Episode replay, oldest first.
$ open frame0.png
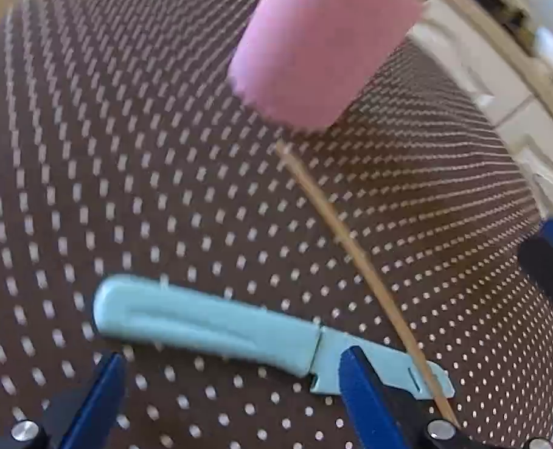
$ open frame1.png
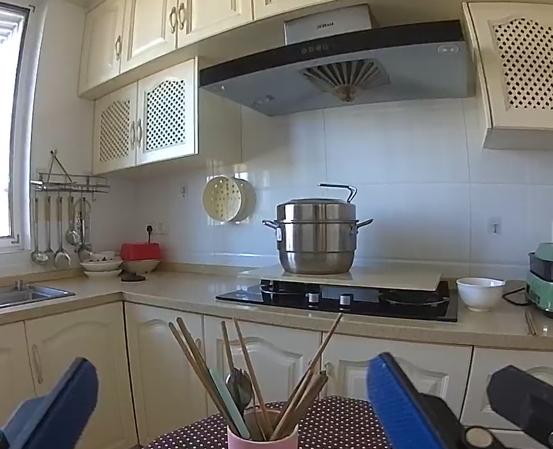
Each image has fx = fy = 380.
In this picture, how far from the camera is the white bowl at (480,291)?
approximately 932 millimeters
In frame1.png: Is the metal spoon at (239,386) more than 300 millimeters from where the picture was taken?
yes
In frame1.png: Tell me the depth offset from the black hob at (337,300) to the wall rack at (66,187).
approximately 557 millimeters
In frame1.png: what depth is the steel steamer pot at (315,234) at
approximately 1213 millimeters
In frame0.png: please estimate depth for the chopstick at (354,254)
approximately 198 millimeters
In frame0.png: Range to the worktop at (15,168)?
approximately 136 millimeters
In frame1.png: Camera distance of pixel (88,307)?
approximately 1202 millimeters
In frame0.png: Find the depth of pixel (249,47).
approximately 217 millimeters
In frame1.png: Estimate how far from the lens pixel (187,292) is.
approximately 1365 millimeters
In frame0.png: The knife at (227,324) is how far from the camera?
approximately 142 millimeters
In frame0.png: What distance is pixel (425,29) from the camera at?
approximately 655 millimeters
